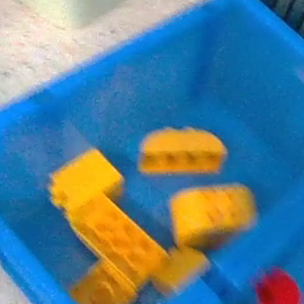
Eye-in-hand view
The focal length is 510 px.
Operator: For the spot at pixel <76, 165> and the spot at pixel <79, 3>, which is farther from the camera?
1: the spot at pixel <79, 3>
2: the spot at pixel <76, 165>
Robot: 1
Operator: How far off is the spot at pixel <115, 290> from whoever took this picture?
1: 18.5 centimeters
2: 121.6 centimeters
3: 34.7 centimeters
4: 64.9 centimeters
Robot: 3
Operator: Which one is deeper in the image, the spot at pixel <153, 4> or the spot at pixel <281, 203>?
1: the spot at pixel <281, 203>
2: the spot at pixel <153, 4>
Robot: 2
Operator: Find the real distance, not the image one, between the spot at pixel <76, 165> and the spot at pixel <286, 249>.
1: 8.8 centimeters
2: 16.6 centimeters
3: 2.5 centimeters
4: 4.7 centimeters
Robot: 2
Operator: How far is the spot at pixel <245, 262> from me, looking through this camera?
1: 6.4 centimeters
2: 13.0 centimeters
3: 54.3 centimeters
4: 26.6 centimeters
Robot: 4
